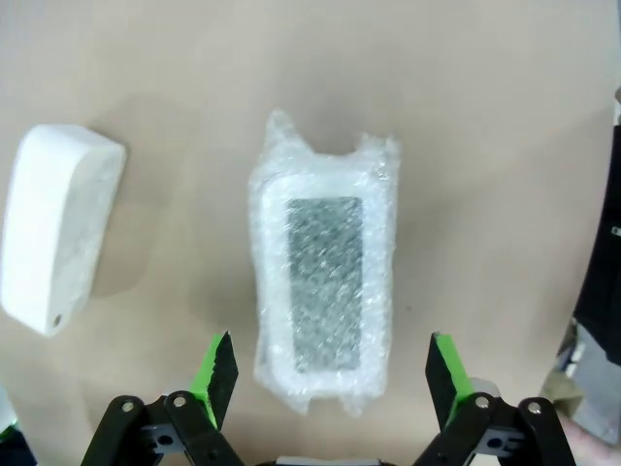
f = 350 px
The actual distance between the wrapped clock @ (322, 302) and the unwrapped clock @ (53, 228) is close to 6.4 inches.
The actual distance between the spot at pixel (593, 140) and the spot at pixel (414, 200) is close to 7.2 inches.
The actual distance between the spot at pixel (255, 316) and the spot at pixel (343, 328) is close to 3.2 inches.
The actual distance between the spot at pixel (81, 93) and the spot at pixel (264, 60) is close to 5.6 inches.
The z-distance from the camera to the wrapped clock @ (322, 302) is 7.8 inches.
